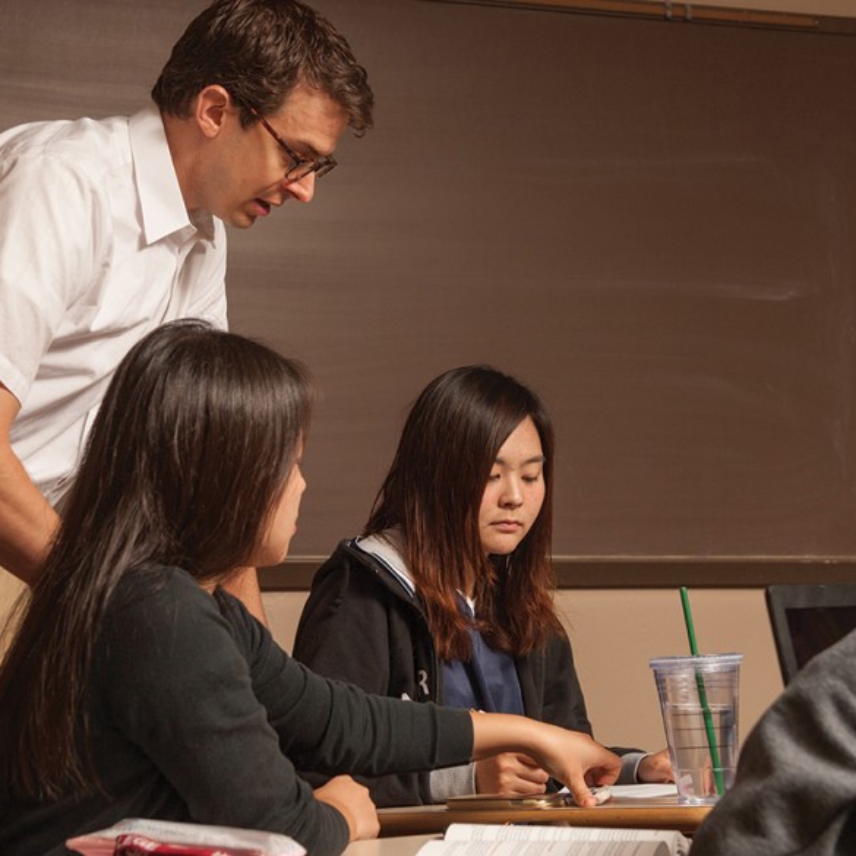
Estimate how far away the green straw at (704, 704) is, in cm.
153.5
